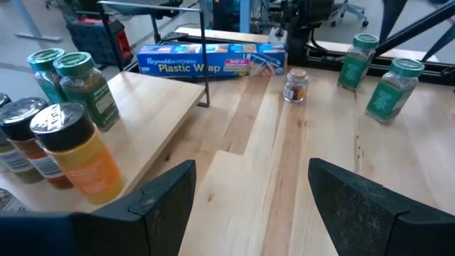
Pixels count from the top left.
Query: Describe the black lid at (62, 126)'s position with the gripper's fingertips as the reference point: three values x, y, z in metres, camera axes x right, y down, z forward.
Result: (-0.151, -0.021, 0.082)
